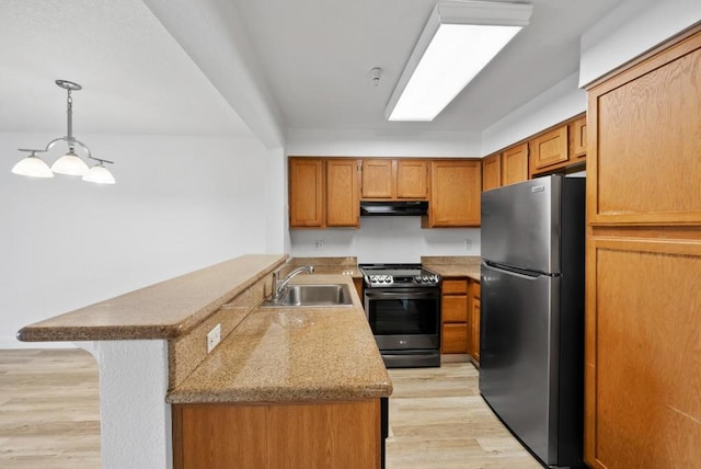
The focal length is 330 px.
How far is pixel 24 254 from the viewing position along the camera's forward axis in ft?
11.9

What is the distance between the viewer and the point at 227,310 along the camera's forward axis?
52.2 inches

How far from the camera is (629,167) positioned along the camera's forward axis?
1479 millimetres

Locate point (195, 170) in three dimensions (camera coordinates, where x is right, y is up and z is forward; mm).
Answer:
(-1799, 744, 3814)

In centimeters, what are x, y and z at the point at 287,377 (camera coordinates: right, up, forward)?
(-19, -42, 98)

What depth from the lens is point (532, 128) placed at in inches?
107

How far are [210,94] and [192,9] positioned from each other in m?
1.56

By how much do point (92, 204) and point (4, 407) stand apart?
6.78 feet

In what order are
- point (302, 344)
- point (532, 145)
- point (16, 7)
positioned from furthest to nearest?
point (532, 145) → point (16, 7) → point (302, 344)

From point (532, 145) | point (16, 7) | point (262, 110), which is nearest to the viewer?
point (16, 7)

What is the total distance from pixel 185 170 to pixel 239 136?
732mm

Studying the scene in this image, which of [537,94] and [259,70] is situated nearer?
[259,70]

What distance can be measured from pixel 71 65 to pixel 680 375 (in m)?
3.55

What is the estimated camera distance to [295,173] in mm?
3502

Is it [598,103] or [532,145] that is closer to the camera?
[598,103]

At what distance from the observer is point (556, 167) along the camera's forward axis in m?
2.48

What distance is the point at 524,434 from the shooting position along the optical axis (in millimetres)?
1942

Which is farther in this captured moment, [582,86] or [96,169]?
[96,169]

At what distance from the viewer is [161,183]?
3.78 meters

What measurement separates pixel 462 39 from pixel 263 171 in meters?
2.78

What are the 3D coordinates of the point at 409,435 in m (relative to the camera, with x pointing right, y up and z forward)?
(0.37, -1.28, 2.09)

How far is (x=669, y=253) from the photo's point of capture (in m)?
1.31

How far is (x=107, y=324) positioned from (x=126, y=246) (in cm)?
352
